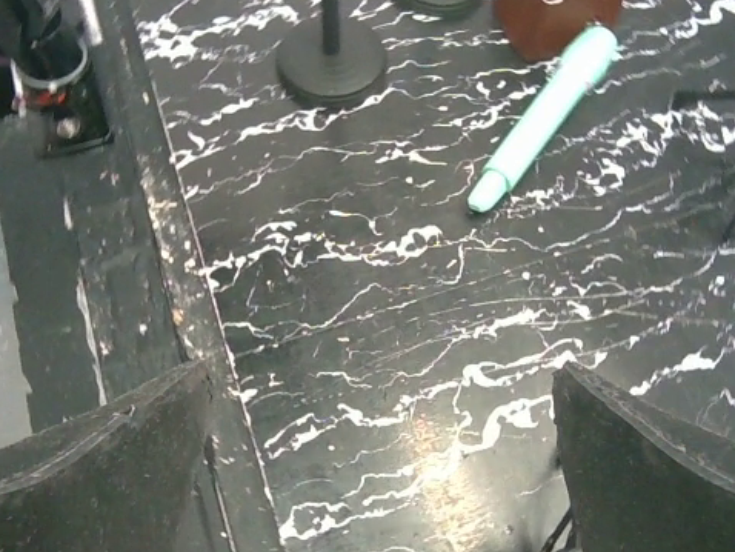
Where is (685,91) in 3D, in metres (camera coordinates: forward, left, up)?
(0.589, -0.314, 0.183)

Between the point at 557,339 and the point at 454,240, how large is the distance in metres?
0.121

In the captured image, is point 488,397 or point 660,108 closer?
point 488,397

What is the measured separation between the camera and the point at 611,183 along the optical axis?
1.829 feet

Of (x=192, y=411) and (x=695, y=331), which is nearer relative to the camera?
(x=192, y=411)

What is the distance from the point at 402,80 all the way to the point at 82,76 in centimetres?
30.7

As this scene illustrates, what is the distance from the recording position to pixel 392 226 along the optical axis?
0.533 m

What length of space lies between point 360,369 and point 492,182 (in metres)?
0.199

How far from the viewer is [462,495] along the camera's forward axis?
17.29 inches

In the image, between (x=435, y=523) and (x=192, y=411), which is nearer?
(x=192, y=411)

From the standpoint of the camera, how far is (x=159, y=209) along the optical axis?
543 millimetres

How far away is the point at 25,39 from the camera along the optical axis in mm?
512

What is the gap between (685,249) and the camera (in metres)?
0.530

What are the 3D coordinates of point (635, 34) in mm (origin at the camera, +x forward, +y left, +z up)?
(639, -286, 257)

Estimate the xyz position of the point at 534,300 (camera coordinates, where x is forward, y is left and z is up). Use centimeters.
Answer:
(50.6, -14.1, -2.1)

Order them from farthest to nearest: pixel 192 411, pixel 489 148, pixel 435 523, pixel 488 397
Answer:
1. pixel 489 148
2. pixel 488 397
3. pixel 435 523
4. pixel 192 411

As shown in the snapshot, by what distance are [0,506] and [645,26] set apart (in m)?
0.729

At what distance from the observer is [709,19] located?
651 mm

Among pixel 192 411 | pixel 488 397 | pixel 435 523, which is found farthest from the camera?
pixel 488 397

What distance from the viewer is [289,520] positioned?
0.430 m

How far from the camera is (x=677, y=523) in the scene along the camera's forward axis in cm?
8.3

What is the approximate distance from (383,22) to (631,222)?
32.4cm

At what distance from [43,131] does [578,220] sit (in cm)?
49.7
